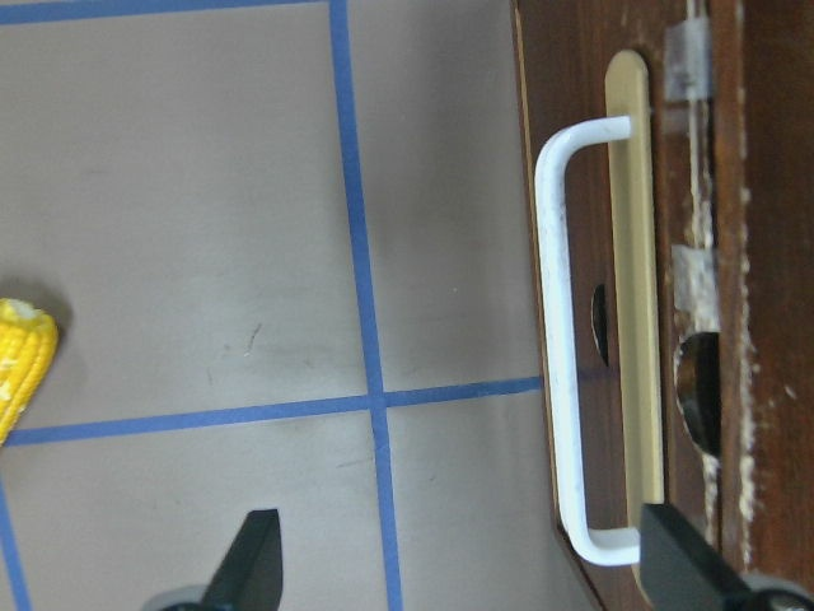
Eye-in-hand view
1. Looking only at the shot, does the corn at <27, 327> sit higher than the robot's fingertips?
yes
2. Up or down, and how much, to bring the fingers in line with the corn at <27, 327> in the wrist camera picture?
up: 2.8 cm
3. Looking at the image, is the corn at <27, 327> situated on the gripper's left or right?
left
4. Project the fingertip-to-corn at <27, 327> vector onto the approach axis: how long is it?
about 16.1 cm
